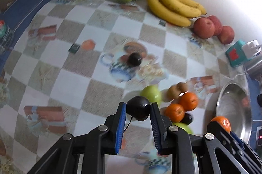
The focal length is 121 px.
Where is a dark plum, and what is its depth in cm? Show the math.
Position in the image: (138, 107)
Endpoints: (132, 117), (145, 97)
Span in pixels = √((145 - 132)² + (117 - 97)²) = 24 px
Physical span ≈ 2.4 cm
Distance from the camera = focal length × physical span / span in pixels = 121 × 2.4 / 24 = 12.1 cm
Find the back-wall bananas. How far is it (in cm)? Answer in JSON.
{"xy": [171, 3], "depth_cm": 29.1}
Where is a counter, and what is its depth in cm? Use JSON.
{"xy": [87, 45], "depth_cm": 23.7}
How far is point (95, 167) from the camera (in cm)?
4.4
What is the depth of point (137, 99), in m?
0.122
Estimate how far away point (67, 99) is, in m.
0.186
